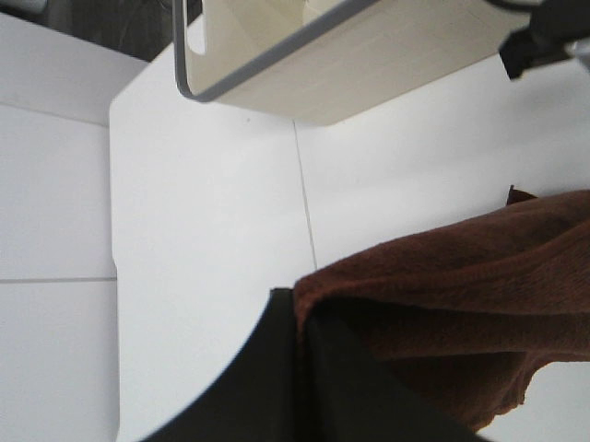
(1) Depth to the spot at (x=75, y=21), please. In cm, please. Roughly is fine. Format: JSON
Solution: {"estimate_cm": 323}
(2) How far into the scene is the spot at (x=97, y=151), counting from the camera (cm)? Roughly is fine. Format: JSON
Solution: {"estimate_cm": 108}
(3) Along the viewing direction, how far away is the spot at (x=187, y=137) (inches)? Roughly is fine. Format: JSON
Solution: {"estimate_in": 34}
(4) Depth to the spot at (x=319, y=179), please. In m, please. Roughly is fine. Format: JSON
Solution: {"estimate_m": 0.62}
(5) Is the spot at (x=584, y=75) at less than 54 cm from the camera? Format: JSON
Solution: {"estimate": true}
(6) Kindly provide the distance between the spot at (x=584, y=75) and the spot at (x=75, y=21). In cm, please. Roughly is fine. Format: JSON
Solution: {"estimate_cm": 353}
